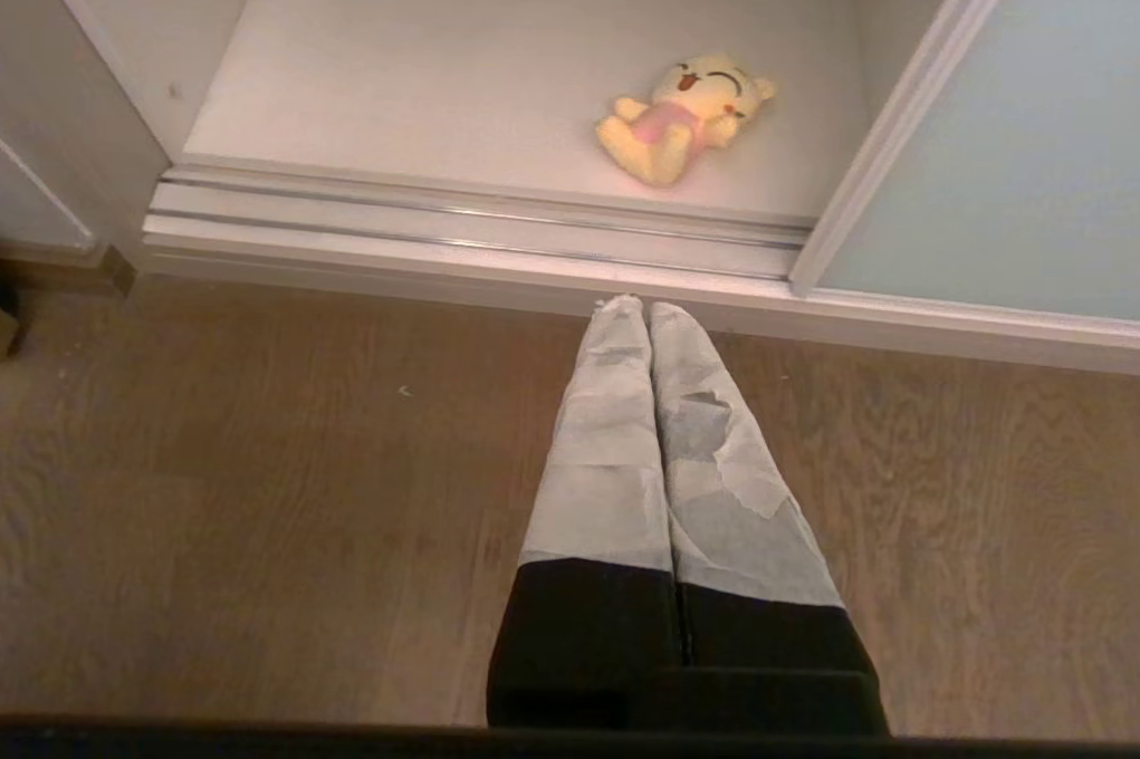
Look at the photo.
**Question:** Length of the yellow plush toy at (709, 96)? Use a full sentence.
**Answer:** Physically, the yellow plush toy at (709, 96) is about 6.4 inches in length.

